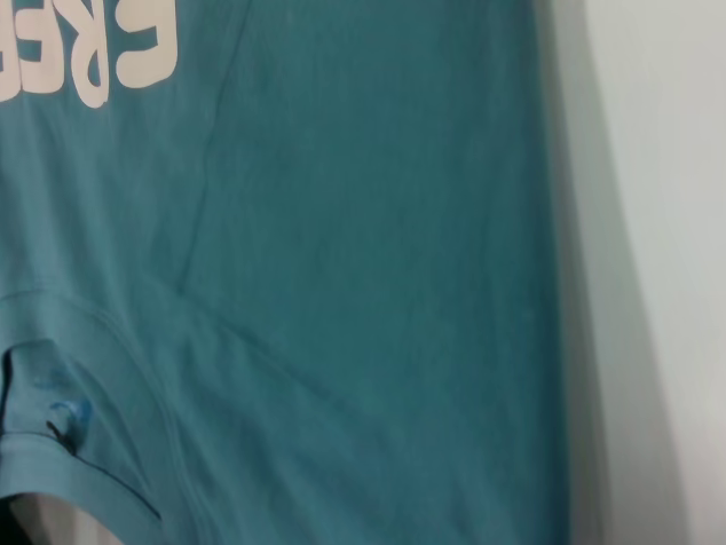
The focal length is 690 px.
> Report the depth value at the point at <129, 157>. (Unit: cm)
Around 27 centimeters.
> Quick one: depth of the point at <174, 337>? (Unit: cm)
Around 27 centimeters.
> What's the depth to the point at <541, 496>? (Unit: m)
0.19 meters from the camera.
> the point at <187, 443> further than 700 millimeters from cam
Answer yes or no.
no
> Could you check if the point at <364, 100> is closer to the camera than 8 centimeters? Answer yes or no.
no
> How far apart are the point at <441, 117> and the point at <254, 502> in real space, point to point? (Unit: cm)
Roughly 15 centimeters in a straight line.
